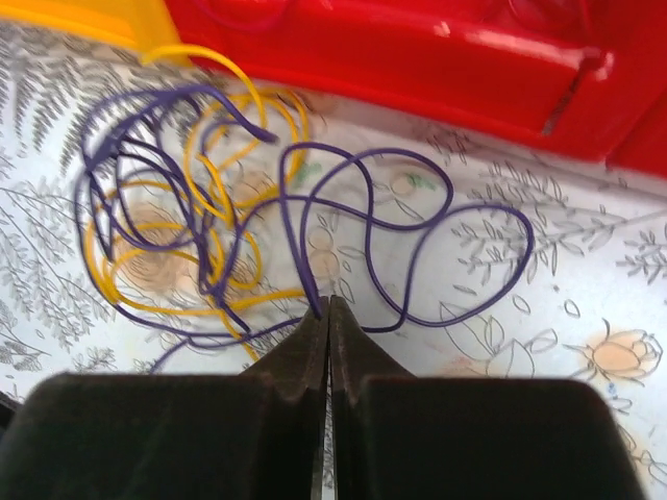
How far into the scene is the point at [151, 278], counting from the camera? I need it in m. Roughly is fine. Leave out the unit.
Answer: 0.18
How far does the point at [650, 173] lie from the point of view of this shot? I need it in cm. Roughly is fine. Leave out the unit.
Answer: 10
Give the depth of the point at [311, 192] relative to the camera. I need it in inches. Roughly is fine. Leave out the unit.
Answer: 6
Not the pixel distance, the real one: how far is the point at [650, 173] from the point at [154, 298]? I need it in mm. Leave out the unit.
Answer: 180
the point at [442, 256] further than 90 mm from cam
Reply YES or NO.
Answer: YES.
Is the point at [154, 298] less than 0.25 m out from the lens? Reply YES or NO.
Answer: YES.
